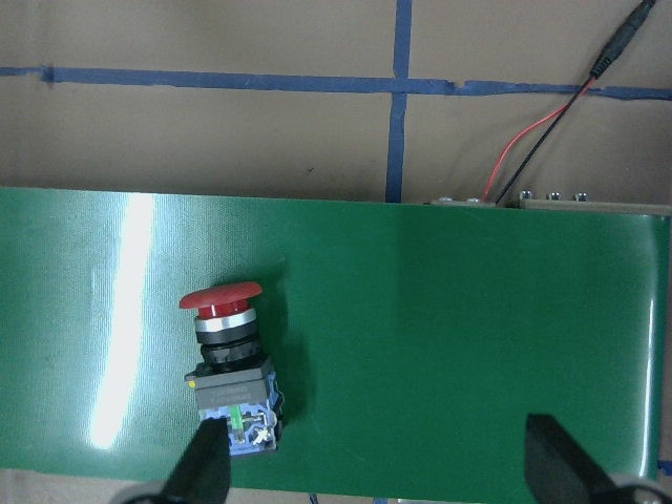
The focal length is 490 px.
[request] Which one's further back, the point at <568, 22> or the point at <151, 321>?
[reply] point at <568, 22>
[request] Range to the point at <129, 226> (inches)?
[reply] 10.1
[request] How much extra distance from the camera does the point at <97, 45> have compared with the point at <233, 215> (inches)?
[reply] 2.8
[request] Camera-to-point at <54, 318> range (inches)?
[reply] 10.1
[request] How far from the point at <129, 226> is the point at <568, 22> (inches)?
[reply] 11.6
